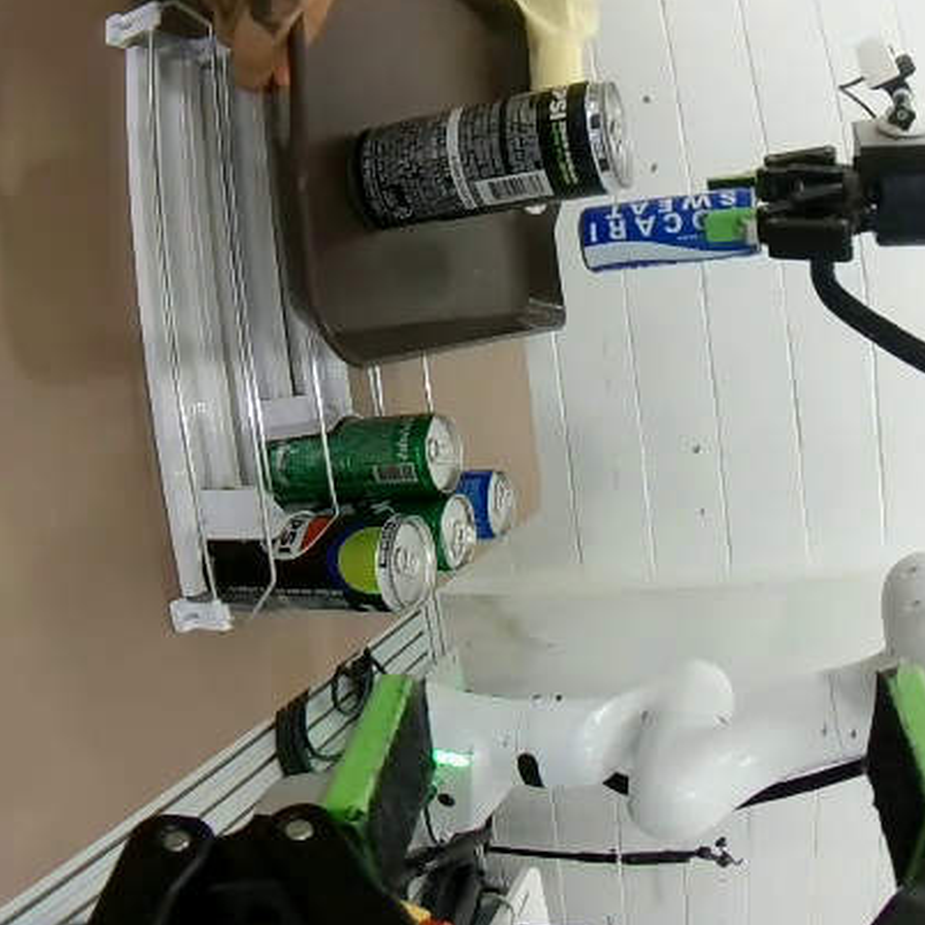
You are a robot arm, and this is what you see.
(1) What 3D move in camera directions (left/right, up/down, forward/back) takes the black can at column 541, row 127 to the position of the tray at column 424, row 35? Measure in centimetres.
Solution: 8.0 to the left / 12.6 up / 14.1 forward
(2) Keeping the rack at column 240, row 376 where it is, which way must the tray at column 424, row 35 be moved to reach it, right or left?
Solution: left
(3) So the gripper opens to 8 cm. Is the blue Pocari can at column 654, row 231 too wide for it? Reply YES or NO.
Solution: NO
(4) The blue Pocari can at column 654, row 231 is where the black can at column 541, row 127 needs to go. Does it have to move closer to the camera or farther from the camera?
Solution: farther
